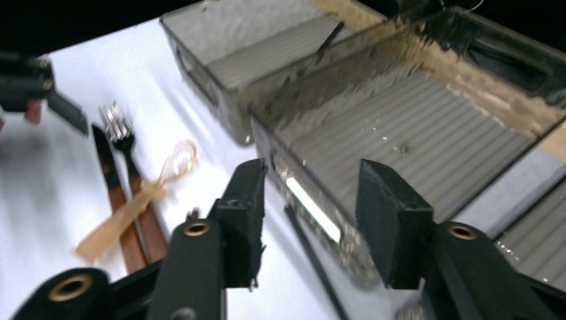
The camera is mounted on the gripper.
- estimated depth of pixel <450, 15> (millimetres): 308
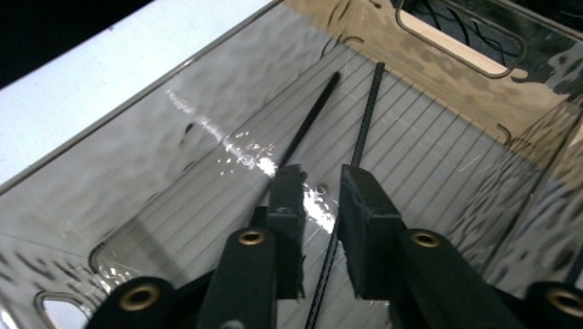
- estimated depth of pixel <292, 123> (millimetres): 219
